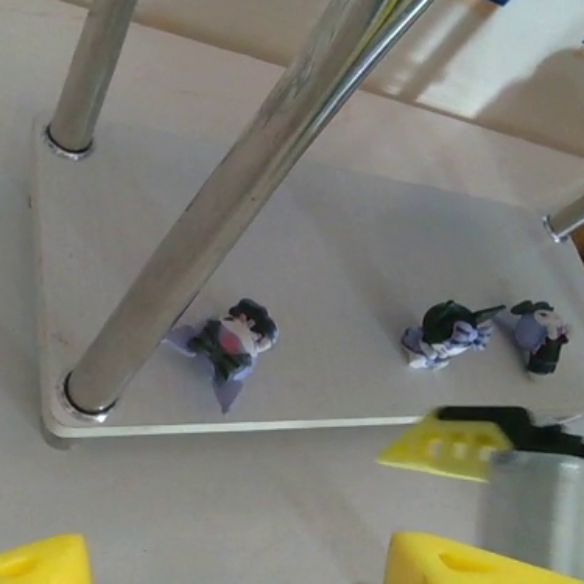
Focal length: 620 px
If you stood facing the lens, would the purple figurine at x=541, y=329 be on your right compared to the dark figurine at x=229, y=341?
No.
Dragging the mouse pointer from the purple figurine at x=541, y=329 to the dark figurine at x=229, y=341 in this image, which way would it move, right or left?
Left.
